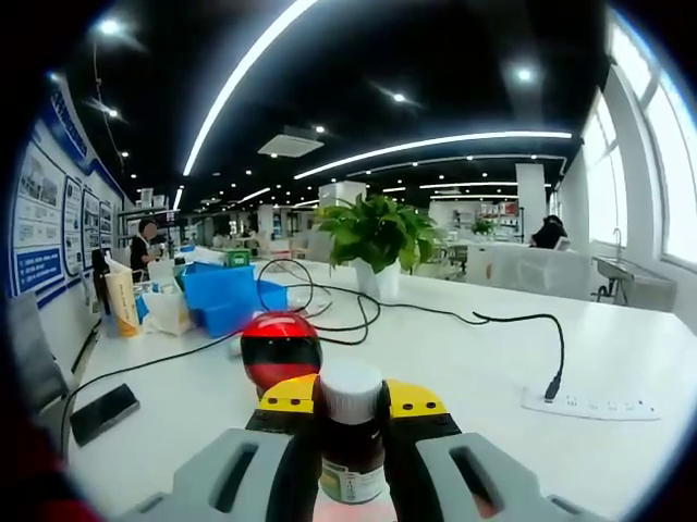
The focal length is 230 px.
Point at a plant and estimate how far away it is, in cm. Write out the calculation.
Position in the image: (378, 231)
Opposite edges: (334, 239), (432, 225)
Apparent size = √((432 - 334)² + (239 - 225)²) = 99 px
Actual size ≈ 28.1 cm
Depth = focal length × actual size / apparent size = 230 × 28.1 / 99 = 65.3 cm
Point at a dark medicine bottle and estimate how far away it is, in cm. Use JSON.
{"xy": [359, 434], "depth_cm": 8.3}
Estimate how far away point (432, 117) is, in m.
2.880
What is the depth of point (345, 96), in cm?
247.7
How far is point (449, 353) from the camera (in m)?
0.370
